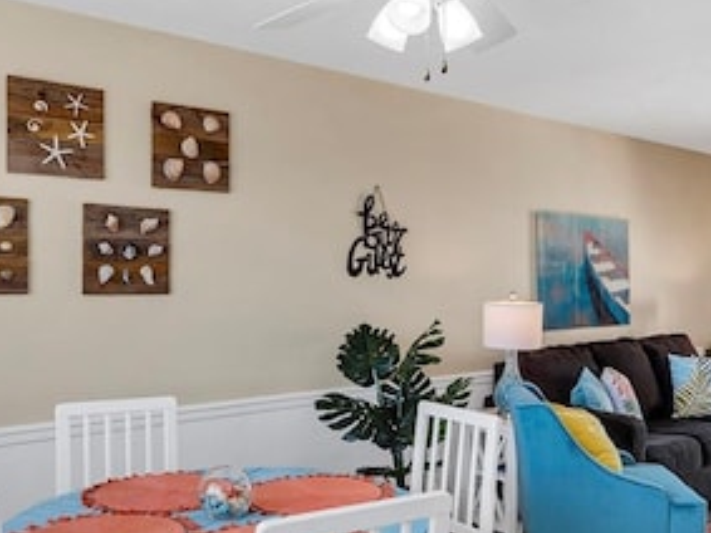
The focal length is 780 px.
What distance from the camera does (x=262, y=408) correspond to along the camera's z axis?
12.5ft

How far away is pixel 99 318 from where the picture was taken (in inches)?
133

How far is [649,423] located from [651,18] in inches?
105

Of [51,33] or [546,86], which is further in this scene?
[546,86]

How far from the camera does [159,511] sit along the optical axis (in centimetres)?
227

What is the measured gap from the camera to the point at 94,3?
3.22 metres

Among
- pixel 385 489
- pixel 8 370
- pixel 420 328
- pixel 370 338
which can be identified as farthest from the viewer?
pixel 420 328

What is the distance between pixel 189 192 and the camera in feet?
11.9

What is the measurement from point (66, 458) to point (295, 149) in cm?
191

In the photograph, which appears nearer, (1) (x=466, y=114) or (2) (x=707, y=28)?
(2) (x=707, y=28)

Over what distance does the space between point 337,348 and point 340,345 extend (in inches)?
0.8

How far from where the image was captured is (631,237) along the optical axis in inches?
232

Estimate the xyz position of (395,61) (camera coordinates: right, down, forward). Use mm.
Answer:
(214, -1035, 3935)

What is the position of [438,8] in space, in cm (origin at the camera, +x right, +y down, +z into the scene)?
(25, -75, 226)

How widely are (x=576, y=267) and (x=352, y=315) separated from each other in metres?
2.02

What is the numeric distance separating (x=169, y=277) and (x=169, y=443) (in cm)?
90

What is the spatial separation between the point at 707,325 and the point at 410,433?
4.13 m

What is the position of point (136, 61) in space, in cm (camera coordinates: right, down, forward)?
(-95, -90, 350)

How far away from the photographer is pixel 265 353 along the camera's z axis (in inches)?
151

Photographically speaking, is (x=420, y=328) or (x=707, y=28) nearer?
(x=707, y=28)

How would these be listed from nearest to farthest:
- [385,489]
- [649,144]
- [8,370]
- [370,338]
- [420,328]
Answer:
[385,489] < [8,370] < [370,338] < [420,328] < [649,144]

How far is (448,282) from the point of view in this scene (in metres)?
4.66

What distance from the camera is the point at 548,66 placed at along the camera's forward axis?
4.00m
